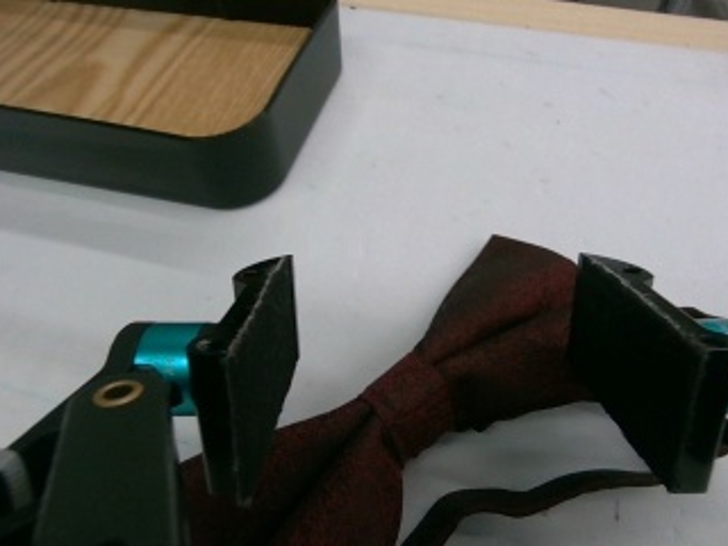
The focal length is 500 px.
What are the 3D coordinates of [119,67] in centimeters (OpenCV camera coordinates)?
(-9.7, -8.2, 19.9)

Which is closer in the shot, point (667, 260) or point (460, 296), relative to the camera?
point (460, 296)

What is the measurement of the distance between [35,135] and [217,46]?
0.080m

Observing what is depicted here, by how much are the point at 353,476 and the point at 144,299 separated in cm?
8.9

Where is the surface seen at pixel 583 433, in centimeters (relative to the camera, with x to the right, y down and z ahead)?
(5.2, 3.8, 11.5)

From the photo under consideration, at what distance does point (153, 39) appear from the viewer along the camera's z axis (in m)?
0.208

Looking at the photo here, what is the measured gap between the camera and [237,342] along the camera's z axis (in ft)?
0.222

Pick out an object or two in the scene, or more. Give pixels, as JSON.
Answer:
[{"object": "dark red bow tie", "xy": [403, 410]}]

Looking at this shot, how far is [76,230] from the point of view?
163 mm

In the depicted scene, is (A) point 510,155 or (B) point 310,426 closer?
(B) point 310,426

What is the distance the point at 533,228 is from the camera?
0.152 metres

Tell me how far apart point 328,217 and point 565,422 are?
0.298 ft

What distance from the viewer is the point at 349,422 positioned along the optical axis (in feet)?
0.308

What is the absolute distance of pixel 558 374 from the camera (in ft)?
0.329

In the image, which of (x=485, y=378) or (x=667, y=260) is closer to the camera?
(x=485, y=378)

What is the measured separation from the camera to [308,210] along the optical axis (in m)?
0.162

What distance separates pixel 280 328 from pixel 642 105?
170mm

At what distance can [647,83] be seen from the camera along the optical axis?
0.626ft
